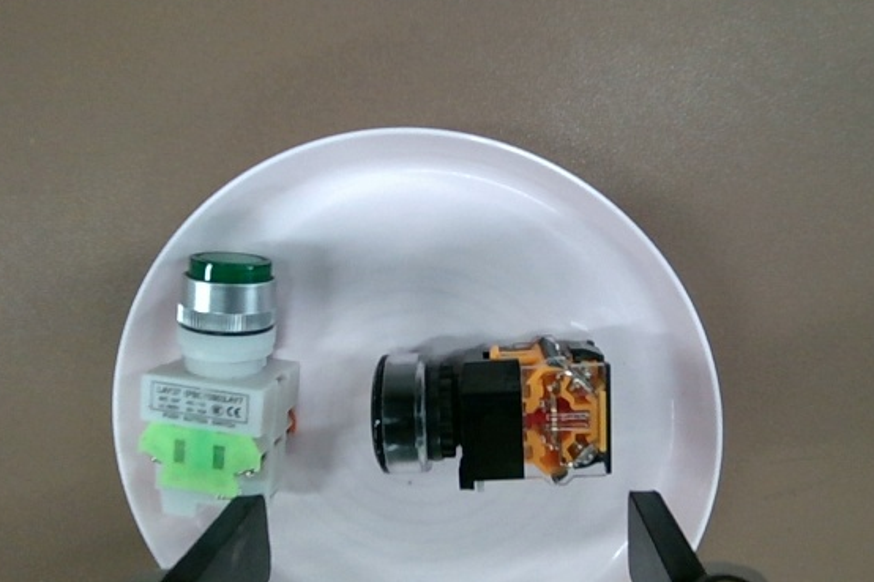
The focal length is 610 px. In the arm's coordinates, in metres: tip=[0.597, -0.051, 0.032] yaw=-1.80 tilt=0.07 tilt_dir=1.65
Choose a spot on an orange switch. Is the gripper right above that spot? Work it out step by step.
Orange switch: at (494, 415)
Where the gripper would land: (451, 487)
Gap right in the picture ≈ 0.012 m
Gap up in the picture ≈ 0.021 m
Picture right, in the arm's axes = (cos(yaw), sin(yaw)) = (cos(-1.80), sin(-1.80)) = (-0.227, -0.974)
Picture up, in the arm's axes = (-sin(yaw), cos(yaw)) = (0.974, -0.227)
Move = gap right * picture right + gap up * picture up = 0.012 * (-0.227, -0.974) + 0.021 * (0.974, -0.227) = (0.018, -0.016) m
Target = tip + move = (0.597, -0.051) + (0.018, -0.016) = (0.615, -0.067) m
Distance to move = sqrt(0.018^2 + (-0.016)^2) = 0.024 m
Lined up (within 0.02 m)? 0.024 >= 0.02, so no
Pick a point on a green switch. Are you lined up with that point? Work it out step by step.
Green switch: at (216, 382)
Where the gripper would land: (451, 487)
Gap right in the picture ≈ -0.067 m
Gap up in the picture ≈ 0.031 m
Picture right, in the arm's axes = (cos(yaw), sin(yaw)) = (cos(-1.80), sin(-1.80)) = (-0.227, -0.974)
Picture up, in the arm's axes = (-sin(yaw), cos(yaw)) = (0.974, -0.227)
Move = gap right * picture right + gap up * picture up = -0.067 * (-0.227, -0.974) + 0.031 * (0.974, -0.227) = (0.045, 0.058) m
Target = tip + move = (0.597, -0.051) + (0.045, 0.058) = (0.642, 0.007) m
Distance to move = sqrt(0.045^2 + 0.058^2) = 0.073 m
Lined up (within 0.02 m)? 0.073 >= 0.02, so no
